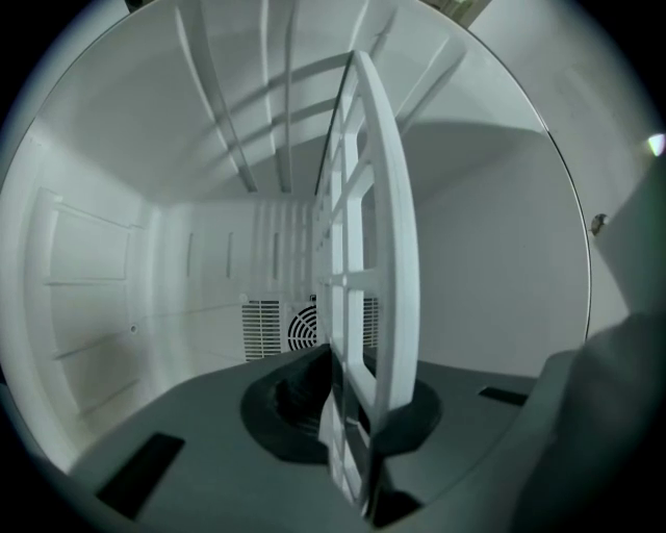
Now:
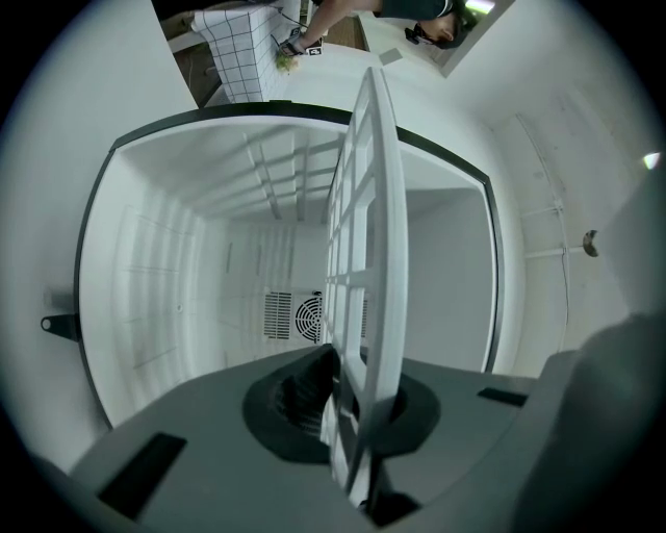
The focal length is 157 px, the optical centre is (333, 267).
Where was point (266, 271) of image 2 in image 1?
[241, 270]
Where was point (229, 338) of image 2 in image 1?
[202, 366]
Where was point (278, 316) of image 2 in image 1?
[263, 335]
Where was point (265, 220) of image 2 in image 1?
[235, 195]
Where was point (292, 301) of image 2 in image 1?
[282, 312]
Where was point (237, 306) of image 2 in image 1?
[206, 323]
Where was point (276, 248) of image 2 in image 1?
[252, 236]
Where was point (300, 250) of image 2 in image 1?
[287, 236]
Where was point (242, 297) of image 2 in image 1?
[211, 310]
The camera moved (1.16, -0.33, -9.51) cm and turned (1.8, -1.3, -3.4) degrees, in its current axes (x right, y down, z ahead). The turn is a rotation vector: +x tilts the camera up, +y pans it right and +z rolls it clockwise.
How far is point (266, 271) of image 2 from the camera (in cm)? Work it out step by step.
Same point in image 1: (241, 270)
Lens distortion: too large to triangulate
Estimated depth ≈ 28.0 cm
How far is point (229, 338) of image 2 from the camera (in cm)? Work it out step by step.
Same point in image 1: (202, 366)
Lens distortion: too large to triangulate
Estimated depth ≈ 25.9 cm
